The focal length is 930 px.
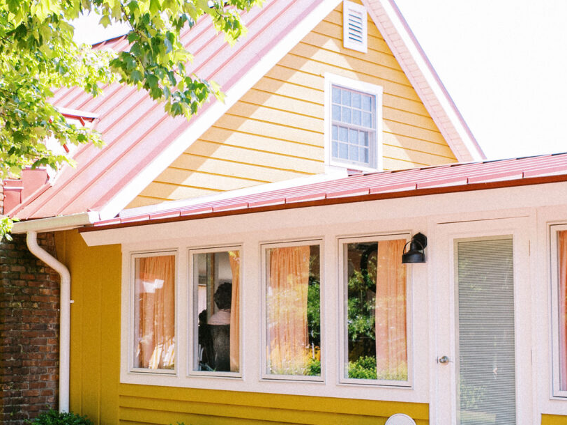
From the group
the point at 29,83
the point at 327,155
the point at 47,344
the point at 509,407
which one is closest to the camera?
the point at 509,407

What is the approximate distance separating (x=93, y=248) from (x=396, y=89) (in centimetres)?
611

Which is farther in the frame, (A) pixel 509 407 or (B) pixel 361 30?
(B) pixel 361 30

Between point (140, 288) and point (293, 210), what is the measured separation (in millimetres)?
2650

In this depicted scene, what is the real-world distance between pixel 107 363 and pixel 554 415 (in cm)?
520

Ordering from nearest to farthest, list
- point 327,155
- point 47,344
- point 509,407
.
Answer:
point 509,407 < point 47,344 < point 327,155

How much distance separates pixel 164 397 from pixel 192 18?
15.9ft

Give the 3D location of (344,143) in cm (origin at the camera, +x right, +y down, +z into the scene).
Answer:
(88, -101, 1390)

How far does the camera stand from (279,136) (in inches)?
494

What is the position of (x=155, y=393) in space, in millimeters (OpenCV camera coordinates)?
(-1388, 1982, 10004)

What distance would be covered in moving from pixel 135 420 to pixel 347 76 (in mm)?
6223

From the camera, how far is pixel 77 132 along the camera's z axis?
9.57 meters

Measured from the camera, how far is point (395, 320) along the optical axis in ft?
27.5

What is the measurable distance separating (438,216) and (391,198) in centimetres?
59

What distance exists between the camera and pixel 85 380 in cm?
1076

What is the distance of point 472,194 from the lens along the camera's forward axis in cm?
743

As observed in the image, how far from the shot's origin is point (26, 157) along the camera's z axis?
936cm

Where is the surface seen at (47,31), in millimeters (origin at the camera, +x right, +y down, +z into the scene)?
(-1645, -1271, 6434)

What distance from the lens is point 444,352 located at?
26.2 ft

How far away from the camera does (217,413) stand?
947 centimetres

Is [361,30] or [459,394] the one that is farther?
[361,30]

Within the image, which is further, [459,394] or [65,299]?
[65,299]

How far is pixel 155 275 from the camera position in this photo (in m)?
10.3
